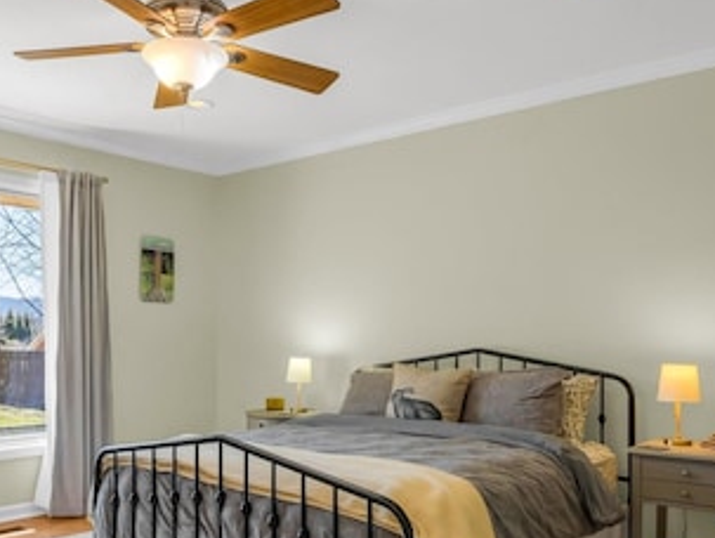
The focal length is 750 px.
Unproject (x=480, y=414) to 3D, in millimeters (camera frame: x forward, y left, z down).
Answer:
(4104, -620, 778)

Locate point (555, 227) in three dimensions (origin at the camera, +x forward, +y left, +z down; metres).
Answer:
(4.63, -1.08, -0.21)

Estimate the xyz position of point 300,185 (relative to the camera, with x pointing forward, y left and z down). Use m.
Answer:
(5.75, 0.45, -0.62)

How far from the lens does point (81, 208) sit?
4.97 meters

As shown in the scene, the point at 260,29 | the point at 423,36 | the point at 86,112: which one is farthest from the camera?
the point at 86,112

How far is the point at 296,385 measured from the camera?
18.2 feet

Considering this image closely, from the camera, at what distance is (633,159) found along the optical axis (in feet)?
14.5

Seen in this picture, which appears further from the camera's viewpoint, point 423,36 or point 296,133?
point 296,133

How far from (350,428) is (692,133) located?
2264mm

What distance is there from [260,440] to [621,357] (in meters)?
2.04

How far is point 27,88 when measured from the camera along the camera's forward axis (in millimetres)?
4130

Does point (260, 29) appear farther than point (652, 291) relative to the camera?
No

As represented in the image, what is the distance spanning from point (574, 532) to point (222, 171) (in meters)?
4.04

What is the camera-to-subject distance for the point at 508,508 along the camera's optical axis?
2833 mm

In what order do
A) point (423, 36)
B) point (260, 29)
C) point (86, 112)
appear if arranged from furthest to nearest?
point (86, 112)
point (423, 36)
point (260, 29)

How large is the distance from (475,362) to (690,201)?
1423mm

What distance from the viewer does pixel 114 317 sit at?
528 cm

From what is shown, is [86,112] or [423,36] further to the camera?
[86,112]

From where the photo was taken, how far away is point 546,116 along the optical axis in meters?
4.71

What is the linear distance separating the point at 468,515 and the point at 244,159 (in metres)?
4.00

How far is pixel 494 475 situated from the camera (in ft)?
9.77

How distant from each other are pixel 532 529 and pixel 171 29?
2307 mm

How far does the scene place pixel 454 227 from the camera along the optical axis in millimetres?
5002
